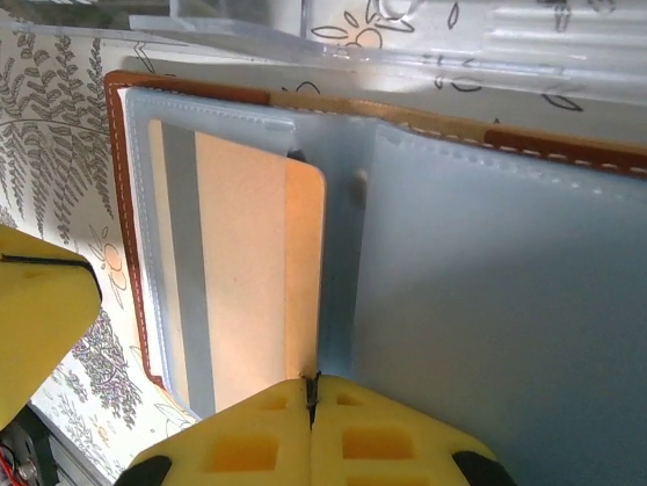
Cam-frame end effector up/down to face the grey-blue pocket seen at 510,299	up
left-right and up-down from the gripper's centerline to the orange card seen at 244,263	left: 0.5 inches, up: 1.0 inches
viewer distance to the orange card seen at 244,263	3.7 inches
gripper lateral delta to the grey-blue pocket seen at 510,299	right: 1.1 inches
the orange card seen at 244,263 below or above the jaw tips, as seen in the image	above
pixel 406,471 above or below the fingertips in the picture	below
